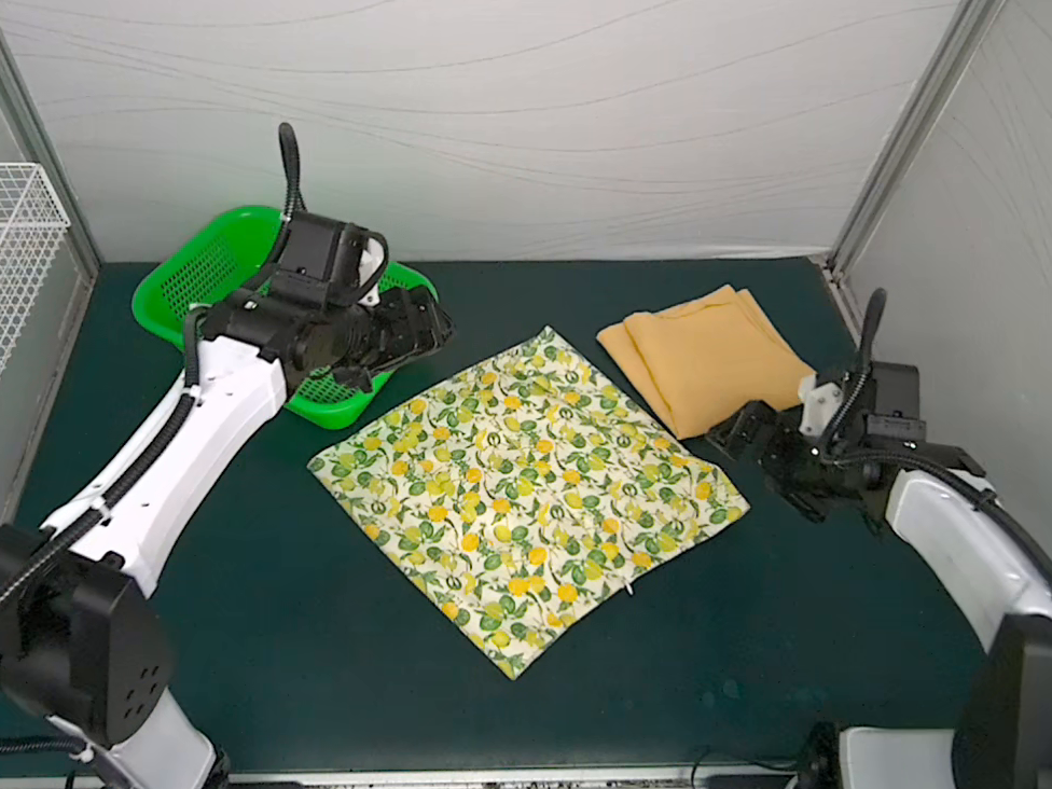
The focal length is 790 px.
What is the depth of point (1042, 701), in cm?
43.1
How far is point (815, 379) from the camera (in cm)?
85.8
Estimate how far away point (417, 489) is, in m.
0.982
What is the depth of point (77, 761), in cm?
50.6
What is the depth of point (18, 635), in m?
0.447
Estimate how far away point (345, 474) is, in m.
0.990
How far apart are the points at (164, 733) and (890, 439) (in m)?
0.613
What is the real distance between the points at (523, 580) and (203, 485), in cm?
49.7
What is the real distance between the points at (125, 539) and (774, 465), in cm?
62.5
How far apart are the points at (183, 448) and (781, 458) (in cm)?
59.2
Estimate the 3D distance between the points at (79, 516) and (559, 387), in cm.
72.8
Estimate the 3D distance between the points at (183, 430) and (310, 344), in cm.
11.7
